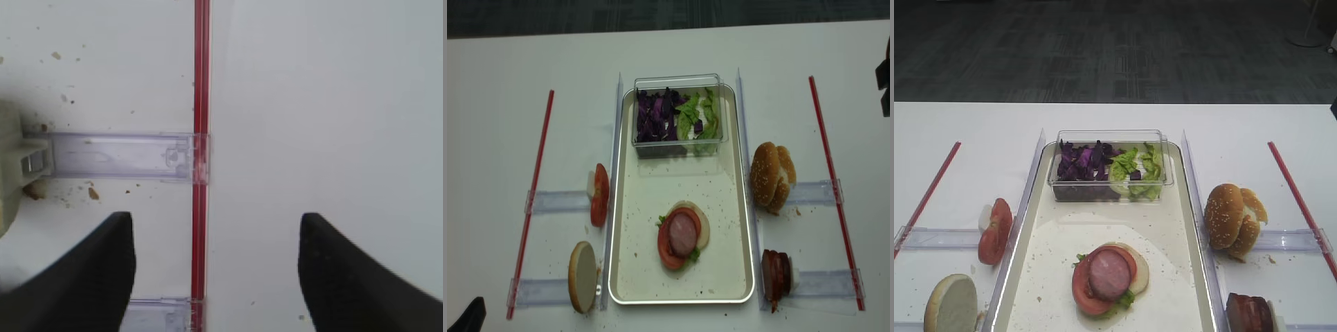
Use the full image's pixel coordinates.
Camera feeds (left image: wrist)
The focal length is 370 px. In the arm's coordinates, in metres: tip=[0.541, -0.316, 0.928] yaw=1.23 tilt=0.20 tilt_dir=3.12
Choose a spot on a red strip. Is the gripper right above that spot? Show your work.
Red strip: pixel (201, 120)
Where the gripper would land: (229, 144)
Error right in the picture ≈ -0.021 m
Error up in the picture ≈ 0.017 m
Picture right, in the arm's axes = (cos(yaw), sin(yaw)) = (cos(1.23), sin(1.23)) = (0.334, 0.942)
Picture up, in the arm's axes = (-sin(yaw), cos(yaw)) = (-0.942, 0.334)
Move = error right * picture right + error up * picture up = -0.021 * (0.334, 0.942) + 0.017 * (-0.942, 0.334) = (-0.023, -0.014) m
New position = tip + move = (0.541, -0.316) + (-0.023, -0.014) = (0.518, -0.330) m
Distance to move = sqrt((-0.023)^2 + (-0.014)^2) = 0.027 m
Lined up (within 0.02 m)? 0.027 >= 0.02, so no
